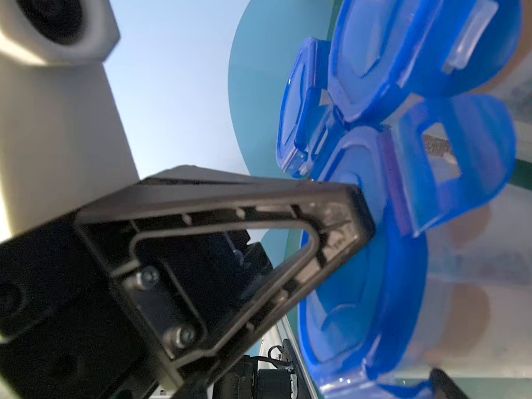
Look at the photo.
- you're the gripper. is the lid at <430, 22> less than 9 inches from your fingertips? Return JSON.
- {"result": true}
